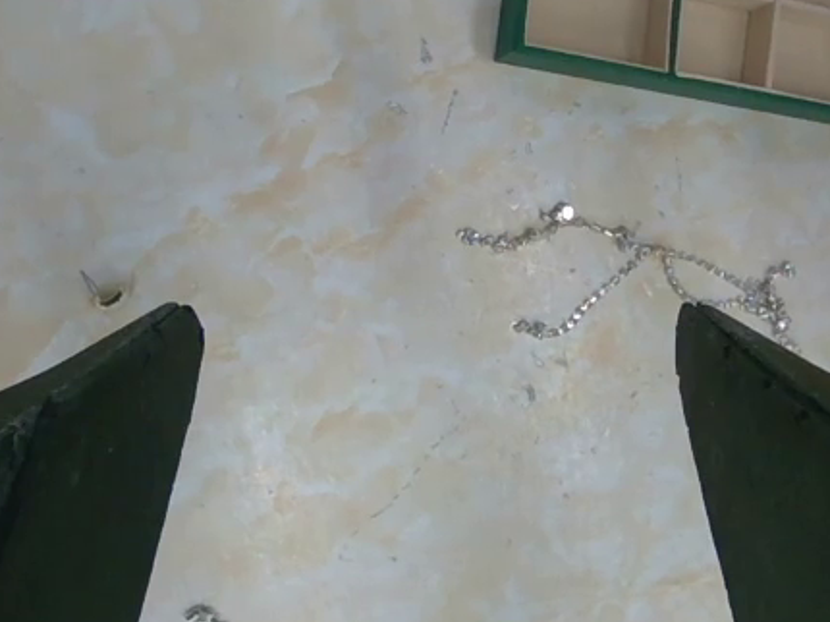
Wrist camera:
<question>For someone standing in front of the camera and facing it, is the stud to their right or left?</question>
<answer>Right.</answer>
<question>To get the stud out of the picture by the longest sideways route, do I slide it right or left?</question>
<answer>Right.</answer>
